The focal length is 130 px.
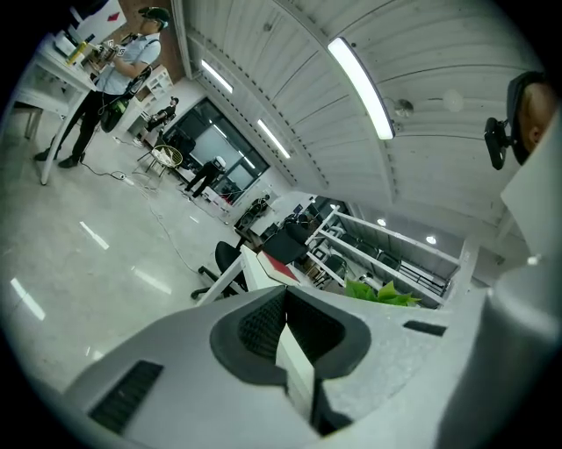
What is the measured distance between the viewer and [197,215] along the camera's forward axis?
2575 mm

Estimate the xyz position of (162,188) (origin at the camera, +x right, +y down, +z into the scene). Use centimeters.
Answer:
(-237.9, -67.7, 202.5)

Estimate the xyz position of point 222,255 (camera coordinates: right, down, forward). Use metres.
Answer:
(-0.525, 0.290, 1.073)

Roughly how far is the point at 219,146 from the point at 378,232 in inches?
198.86

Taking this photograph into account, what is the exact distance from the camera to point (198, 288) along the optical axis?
1.08 m

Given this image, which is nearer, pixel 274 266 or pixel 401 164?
pixel 274 266

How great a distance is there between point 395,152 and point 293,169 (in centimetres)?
338.3

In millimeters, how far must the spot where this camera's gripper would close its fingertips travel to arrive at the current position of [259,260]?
608

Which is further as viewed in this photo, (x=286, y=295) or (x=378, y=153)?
(x=378, y=153)

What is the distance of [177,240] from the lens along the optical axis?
1418 mm

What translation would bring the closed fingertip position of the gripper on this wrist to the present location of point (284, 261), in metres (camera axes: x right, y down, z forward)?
(0.002, 0.329, 1.140)

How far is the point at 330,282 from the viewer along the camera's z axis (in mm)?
2870

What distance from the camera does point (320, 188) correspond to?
3939 mm

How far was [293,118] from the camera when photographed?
237.4cm

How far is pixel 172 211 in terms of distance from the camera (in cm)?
180.8

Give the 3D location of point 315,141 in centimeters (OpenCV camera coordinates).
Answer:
(70.4, -174.9, 255.7)

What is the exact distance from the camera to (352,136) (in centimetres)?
180.3

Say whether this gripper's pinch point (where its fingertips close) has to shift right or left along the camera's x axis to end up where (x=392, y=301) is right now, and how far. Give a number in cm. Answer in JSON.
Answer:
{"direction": "right", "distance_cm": 18.8}

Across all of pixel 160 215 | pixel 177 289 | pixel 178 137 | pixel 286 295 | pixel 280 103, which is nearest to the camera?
pixel 286 295

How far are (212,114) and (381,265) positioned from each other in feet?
19.50

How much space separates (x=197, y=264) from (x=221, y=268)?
694 millimetres

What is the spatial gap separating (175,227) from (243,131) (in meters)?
4.05

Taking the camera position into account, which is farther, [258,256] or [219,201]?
[219,201]

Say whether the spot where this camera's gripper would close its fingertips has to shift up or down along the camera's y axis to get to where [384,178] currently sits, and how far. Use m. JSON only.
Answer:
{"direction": "up", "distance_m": 0.758}

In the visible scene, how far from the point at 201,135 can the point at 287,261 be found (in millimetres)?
4935

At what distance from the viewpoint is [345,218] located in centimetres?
205.8

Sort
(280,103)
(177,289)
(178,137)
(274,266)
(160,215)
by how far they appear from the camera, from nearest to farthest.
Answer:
1. (274,266)
2. (177,289)
3. (160,215)
4. (280,103)
5. (178,137)
